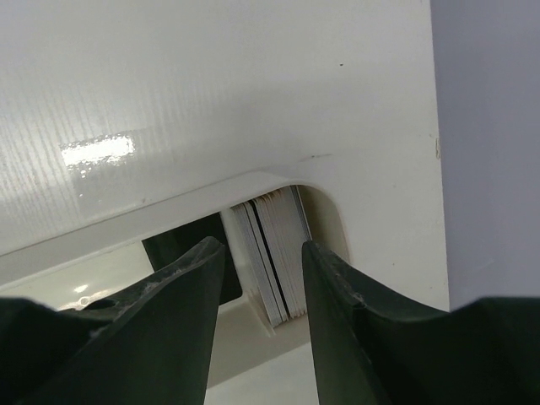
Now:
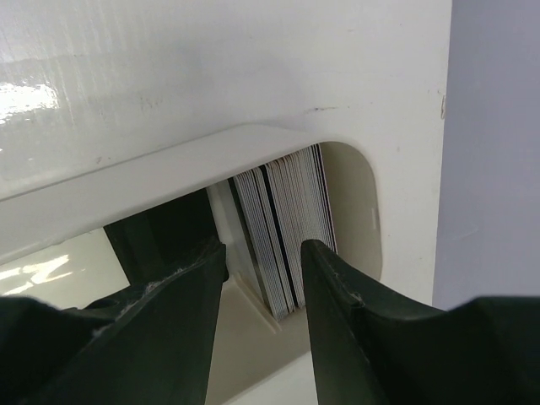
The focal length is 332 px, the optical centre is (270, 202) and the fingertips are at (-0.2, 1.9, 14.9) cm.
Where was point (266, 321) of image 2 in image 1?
[264, 326]
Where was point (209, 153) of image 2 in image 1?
[216, 193]
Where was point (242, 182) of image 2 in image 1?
[237, 214]
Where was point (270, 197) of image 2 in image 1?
[259, 226]
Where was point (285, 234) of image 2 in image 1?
[274, 256]
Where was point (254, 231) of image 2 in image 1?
[249, 252]
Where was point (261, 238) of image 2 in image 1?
[255, 258]
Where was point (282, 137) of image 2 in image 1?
[266, 180]
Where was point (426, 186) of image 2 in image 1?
[427, 220]
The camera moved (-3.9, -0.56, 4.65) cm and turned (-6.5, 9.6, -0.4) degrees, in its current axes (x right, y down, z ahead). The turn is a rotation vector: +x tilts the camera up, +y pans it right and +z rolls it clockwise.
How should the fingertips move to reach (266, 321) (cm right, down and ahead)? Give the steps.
Match in image 1: (264, 326)
Lens distortion: small
With the camera's turn undone = (264, 326) rotated by (6.5, -9.6, 0.4) degrees = (208, 286)
Shift in x = 208 − 266 = -58 px
Pixels from centre = 208 − 270 = -62 px
Depth = (focal length × move right − pixels from centre × move ahead) ÷ shift = (332 × (-3.9) − (-62) × 4.65) ÷ (-58) = (-1294.8 − (-288.3)) ÷ (-58) = -1006.5 ÷ (-58) = 17.4 cm
Right of the camera = (x − centre x) × depth ÷ focal length = (266 − 270) × 17.4 ÷ 332 = -0.2 cm
Down from the camera = (y − centre y) × depth ÷ focal length = (321 − 202) × 17.4 ÷ 332 = 6.2 cm
Offset = (right, down, depth) − fingertips = (-0.2, 6.2, 17.4) − (-0.2, 1.9, 14.9) = (0.0, 4.3, 2.5) cm
Is that point where the fingertips would close? no
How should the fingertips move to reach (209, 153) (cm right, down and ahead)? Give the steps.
Match in image 1: (216, 193)
Lens distortion: small
With the camera's turn undone = (216, 193) rotated by (6.5, -9.6, 0.4) degrees = (156, 153)
Shift in x = 156 − 209 = -53 px
Pixels from centre = 156 − 270 = -114 px
Depth = (focal length × move right − pixels from centre × move ahead) ÷ shift = (332 × (-3.9) − (-114) × 4.65) ÷ (-53) = (-1294.8 − (-530.1)) ÷ (-53) = -764.7 ÷ (-53) = 14.4 cm
Right of the camera = (x − centre x) × depth ÷ focal length = (209 − 270) × 14.4 ÷ 332 = -2.6 cm
Down from the camera = (y − centre y) × depth ÷ focal length = (153 − 202) × 14.4 ÷ 332 = -2.1 cm
Offset = (right, down, depth) − fingertips = (-2.6, -2.1, 14.4) − (-0.2, 1.9, 14.9) = (-2.4, -4.0, -0.5) cm
Is that point where the fingertips would close? no
